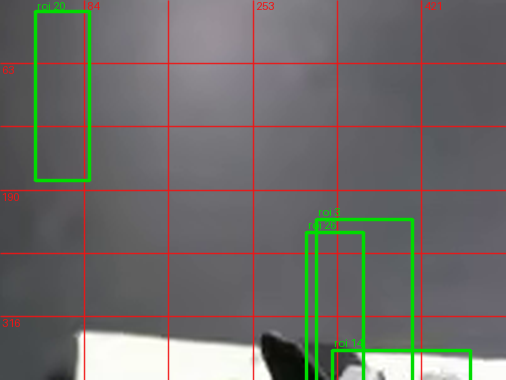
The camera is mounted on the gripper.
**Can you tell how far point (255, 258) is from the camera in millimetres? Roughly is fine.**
304 mm

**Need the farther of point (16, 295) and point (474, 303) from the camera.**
Point (474, 303)

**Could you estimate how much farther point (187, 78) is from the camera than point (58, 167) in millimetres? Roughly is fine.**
74 mm

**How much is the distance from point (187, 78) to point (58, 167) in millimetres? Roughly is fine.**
97 mm

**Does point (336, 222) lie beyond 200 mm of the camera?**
Yep

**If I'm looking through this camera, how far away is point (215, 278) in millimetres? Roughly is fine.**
291 mm

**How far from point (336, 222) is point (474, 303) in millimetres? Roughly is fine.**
56 mm

